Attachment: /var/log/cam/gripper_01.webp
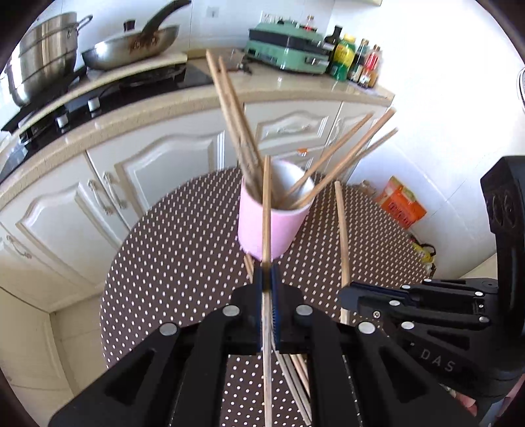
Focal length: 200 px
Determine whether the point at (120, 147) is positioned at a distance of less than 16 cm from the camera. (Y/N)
N
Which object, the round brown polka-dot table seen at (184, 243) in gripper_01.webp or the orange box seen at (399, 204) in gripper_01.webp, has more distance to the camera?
The orange box, I'd say.
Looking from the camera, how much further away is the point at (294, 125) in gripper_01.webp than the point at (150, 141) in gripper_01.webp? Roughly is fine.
22 cm, approximately.
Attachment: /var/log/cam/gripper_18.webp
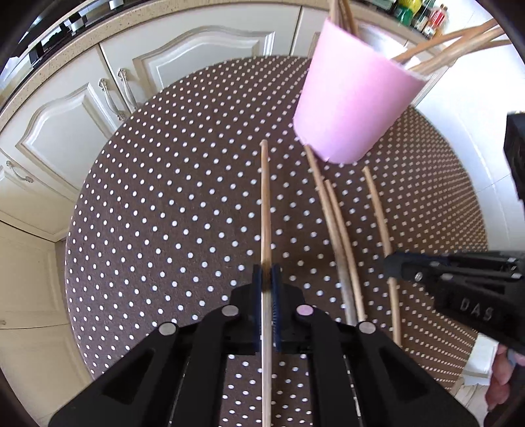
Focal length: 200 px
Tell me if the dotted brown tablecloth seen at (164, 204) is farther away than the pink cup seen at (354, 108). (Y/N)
Y
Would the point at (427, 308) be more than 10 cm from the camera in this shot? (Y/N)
Y
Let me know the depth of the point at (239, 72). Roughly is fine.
It's roughly 19 cm from the lens.
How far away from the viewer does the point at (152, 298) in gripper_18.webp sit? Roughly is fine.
It's about 12 cm away.
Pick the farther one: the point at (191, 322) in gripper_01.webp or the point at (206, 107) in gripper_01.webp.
the point at (206, 107) in gripper_01.webp
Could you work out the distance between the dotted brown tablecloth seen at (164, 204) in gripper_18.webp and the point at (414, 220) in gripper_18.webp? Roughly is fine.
approx 23 cm
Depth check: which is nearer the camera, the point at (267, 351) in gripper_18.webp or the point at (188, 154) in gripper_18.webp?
I'd say the point at (267, 351) in gripper_18.webp.
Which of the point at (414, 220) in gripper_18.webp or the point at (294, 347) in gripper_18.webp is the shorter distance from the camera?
It's the point at (294, 347) in gripper_18.webp.
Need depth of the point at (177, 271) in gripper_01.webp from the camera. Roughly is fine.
I'd estimate 24 cm.
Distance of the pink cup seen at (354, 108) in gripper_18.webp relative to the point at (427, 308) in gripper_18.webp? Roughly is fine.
Approximately 19 cm.
